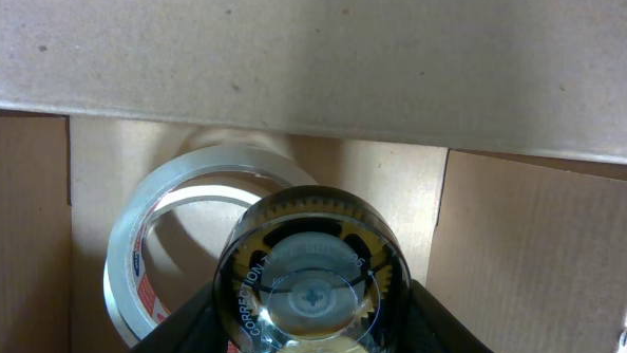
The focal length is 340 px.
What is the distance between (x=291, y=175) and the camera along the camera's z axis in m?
0.14

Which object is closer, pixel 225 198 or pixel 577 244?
pixel 577 244

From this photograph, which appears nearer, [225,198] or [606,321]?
[606,321]

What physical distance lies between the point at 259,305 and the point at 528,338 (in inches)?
3.81

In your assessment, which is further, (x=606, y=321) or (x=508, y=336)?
(x=508, y=336)

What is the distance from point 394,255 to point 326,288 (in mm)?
17

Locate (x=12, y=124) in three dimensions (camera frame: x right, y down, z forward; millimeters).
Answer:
(-109, -19, 122)

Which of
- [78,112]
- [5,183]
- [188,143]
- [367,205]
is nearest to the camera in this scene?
[78,112]

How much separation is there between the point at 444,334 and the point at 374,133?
4.1cm

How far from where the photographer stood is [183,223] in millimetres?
165

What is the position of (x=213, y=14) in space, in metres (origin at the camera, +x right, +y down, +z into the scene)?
(-0.020, -0.033, 0.068)

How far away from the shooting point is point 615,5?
0.270 feet

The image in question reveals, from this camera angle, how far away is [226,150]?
0.13m

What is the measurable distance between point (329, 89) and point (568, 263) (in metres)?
0.09

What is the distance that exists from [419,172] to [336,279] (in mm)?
113

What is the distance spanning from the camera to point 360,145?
170 millimetres

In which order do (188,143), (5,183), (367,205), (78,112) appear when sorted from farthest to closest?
(188,143)
(5,183)
(367,205)
(78,112)

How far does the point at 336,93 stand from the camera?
0.233ft

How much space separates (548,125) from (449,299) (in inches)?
4.41

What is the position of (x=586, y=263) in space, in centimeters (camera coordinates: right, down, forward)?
(7.8, 2.5, 9.7)

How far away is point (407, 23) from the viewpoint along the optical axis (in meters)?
0.07

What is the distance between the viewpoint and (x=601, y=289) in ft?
0.30

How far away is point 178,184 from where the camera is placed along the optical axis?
0.431 ft
